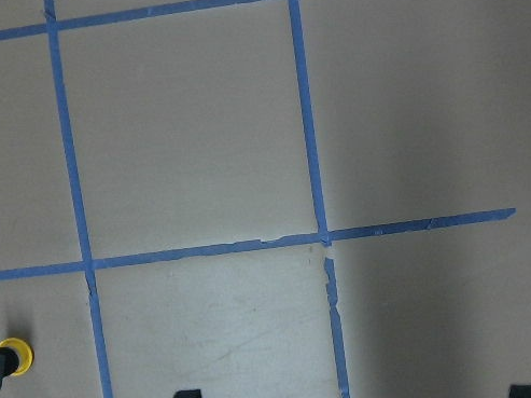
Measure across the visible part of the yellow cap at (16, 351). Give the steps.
Real size ~ 3.8 cm
Edges: (9, 338), (26, 370)
Size in pixels = sqrt((26 - 9)**2 + (370 - 338)**2) = 36 px
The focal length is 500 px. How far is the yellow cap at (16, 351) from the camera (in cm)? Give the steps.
Depth = focal length * real size / size in pixels = 500 * 3.8 / 36 = 52.8 cm
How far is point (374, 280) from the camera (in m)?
0.49
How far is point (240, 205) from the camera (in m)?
0.50
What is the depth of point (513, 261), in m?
0.49
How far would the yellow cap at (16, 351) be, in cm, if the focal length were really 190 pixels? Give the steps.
Depth = focal length * real size / size in pixels = 190 * 3.8 / 36 = 20.1 cm
